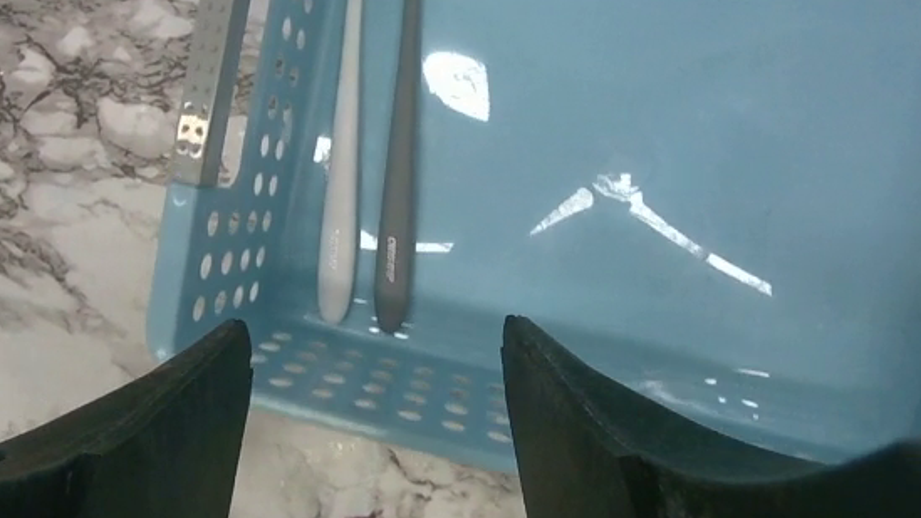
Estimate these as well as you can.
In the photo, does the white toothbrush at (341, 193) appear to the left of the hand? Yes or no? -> Yes
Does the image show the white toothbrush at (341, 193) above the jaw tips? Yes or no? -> Yes.
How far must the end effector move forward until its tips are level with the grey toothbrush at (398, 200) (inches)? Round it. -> About 4 in along the axis.
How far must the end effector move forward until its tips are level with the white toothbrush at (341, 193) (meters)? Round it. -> 0.11 m forward.
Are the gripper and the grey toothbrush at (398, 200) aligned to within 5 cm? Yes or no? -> No
